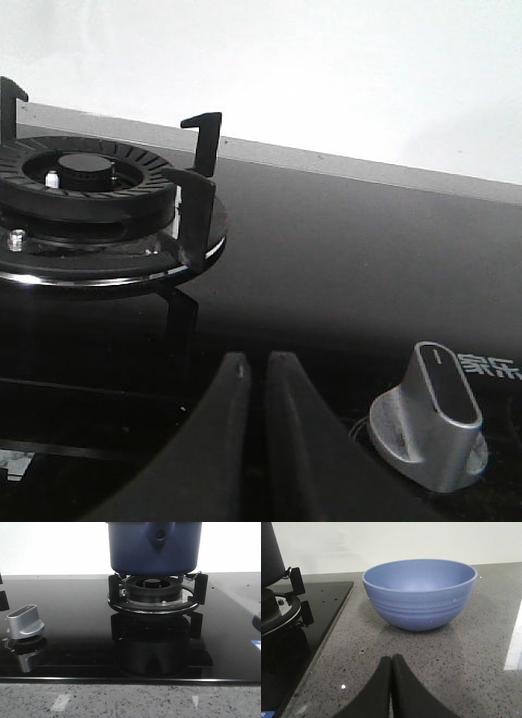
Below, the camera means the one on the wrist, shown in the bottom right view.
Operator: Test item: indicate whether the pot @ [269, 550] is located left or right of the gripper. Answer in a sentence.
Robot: I'm going with left.
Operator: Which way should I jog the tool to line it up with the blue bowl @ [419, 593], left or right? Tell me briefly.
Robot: Looks like right.
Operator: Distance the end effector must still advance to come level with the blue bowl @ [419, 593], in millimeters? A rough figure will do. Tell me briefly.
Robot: Close to 98 mm.
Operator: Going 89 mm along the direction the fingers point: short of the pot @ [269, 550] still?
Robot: Yep
